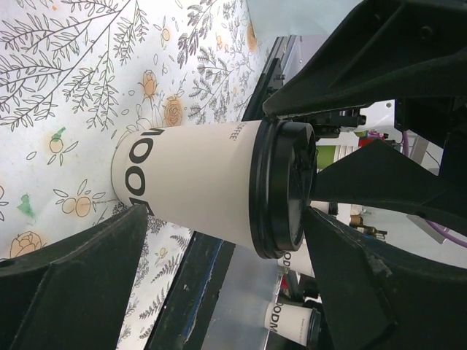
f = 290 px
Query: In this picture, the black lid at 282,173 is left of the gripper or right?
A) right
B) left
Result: A
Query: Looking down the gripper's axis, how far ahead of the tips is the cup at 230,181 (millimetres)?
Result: 7 millimetres.
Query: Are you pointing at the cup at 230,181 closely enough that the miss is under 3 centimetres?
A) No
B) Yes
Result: B
